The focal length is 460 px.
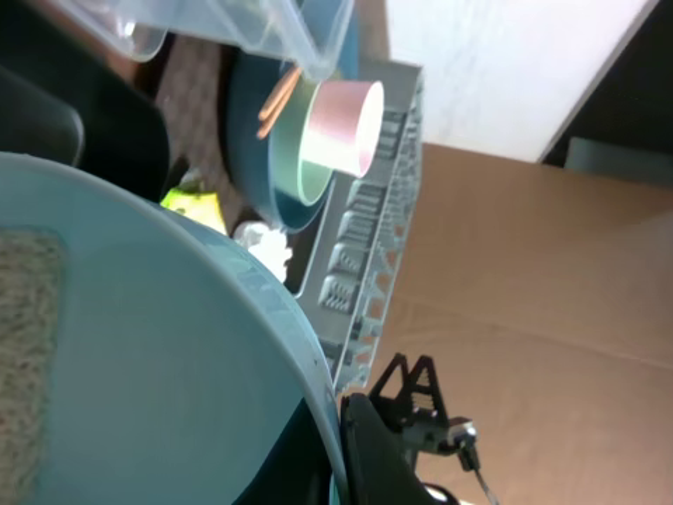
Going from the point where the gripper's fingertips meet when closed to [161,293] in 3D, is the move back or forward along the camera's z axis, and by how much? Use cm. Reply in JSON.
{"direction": "forward", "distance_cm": 2.5}

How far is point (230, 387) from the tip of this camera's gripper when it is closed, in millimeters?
41

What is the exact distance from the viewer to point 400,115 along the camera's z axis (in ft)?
1.801

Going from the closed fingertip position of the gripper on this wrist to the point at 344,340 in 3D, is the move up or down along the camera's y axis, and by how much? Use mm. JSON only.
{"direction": "down", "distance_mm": 65}

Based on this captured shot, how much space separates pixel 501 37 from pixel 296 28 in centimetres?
68.2

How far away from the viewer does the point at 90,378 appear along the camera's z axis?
0.132m

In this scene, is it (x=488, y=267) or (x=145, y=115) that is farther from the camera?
(x=488, y=267)

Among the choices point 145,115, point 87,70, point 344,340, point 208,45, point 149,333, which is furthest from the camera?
point 344,340

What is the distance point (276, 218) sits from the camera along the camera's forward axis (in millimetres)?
341

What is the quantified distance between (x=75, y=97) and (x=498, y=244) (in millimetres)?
1024

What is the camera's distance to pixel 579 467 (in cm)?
98.3

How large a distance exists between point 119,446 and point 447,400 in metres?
1.017

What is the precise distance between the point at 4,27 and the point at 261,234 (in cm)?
26.2

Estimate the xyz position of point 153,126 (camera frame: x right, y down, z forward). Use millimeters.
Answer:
(-80, -55, 196)

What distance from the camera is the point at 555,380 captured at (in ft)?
3.338

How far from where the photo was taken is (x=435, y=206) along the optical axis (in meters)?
1.126

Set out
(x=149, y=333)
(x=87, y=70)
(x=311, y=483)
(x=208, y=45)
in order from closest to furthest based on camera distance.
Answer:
(x=311, y=483)
(x=149, y=333)
(x=87, y=70)
(x=208, y=45)

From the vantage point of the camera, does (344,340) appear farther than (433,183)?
No

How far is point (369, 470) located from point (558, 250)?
1.115 metres

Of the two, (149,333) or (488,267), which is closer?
(149,333)

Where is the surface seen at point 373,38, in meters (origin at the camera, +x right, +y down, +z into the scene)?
(0.056, -0.324, 0.689)

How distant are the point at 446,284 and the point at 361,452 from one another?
1.061m

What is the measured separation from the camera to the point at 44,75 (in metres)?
0.170

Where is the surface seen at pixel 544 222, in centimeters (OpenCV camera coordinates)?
(48.7, -7.0, 107.0)

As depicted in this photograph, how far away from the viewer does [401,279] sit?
1116 millimetres

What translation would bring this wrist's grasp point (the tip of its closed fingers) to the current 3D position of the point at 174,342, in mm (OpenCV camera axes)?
(-43, -9, 31)

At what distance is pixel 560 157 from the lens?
107.0cm
